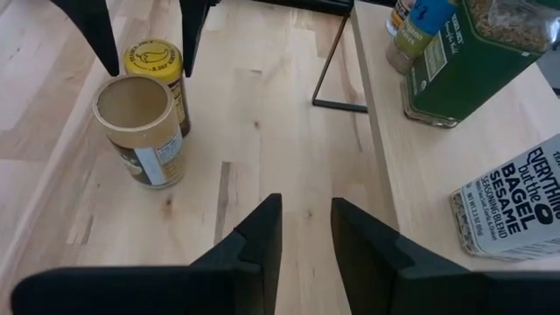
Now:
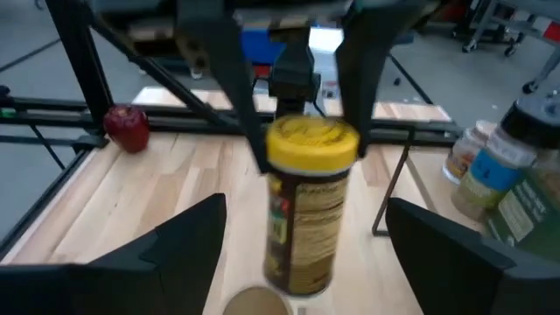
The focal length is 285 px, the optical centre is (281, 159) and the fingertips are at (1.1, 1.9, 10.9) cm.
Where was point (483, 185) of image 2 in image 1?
[417, 29]
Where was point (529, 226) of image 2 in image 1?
[444, 62]
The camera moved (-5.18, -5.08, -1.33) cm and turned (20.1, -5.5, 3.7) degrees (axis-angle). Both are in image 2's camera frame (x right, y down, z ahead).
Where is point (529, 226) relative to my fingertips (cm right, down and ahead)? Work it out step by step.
Match in image 1: (444, 62)
Lens distortion: small
Without the rotation = (444, 62) rotated by (-20.1, 5.5, -3.7) degrees = (467, 152)
Shift in y = 152 − 226 = -74 px
Pixels from centre = 152 − 159 = -7 px
Depth = (focal length × move down − pixels from centre × move ahead) / shift = (285 × (-5.08) − (-7) × (-1.33)) / (-74) = (-1447.8 − 9.31) / (-74) = -1457.11 / (-74) = 19.7 cm
Right of the camera ≈ 17.4 cm
Down from the camera ≈ 4.7 cm
Offset = (right, down, depth) − fingertips = (17.4, 4.7, 19.7) − (1.1, 1.9, 10.9) = (16.3, 2.8, 8.8) cm
Would closing now pinch that exact spot? no
